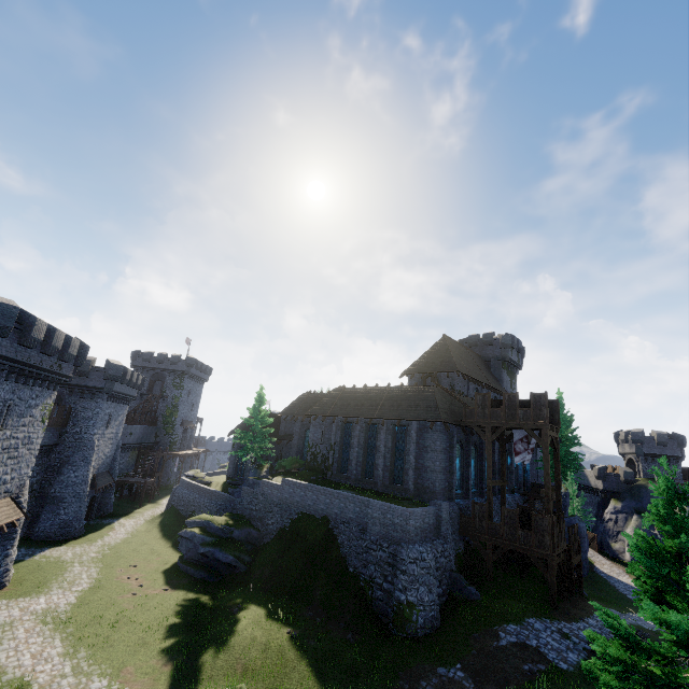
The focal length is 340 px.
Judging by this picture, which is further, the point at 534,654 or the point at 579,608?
the point at 579,608

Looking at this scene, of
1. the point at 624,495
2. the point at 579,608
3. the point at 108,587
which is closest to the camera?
the point at 579,608

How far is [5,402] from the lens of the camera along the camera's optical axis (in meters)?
21.0

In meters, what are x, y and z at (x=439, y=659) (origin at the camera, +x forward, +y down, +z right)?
(16.88, 15.42, 4.67)

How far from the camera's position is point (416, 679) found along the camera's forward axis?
15977 mm

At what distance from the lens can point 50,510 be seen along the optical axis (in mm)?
32781

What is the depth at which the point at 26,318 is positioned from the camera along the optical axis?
68.3ft

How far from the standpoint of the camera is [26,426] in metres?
23.7

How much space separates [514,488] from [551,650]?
21105 mm

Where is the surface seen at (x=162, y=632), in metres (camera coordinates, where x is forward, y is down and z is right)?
(19.94, 16.67, -10.56)

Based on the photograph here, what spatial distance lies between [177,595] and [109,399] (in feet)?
75.4

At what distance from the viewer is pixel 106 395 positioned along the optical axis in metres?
37.0

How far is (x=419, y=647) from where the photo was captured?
1773 cm

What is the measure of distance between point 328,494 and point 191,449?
2043 inches

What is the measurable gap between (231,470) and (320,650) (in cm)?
2937

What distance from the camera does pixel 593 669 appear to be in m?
8.95

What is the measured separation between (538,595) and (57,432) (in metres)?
43.2

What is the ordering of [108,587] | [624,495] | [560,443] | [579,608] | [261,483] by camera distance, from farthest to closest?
[624,495] → [560,443] → [261,483] → [108,587] → [579,608]

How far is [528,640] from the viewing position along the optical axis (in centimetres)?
1759

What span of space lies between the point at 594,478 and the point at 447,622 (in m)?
50.6

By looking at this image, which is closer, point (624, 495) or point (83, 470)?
point (83, 470)

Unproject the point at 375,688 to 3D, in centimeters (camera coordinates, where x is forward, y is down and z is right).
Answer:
(1588, 1586, 141)
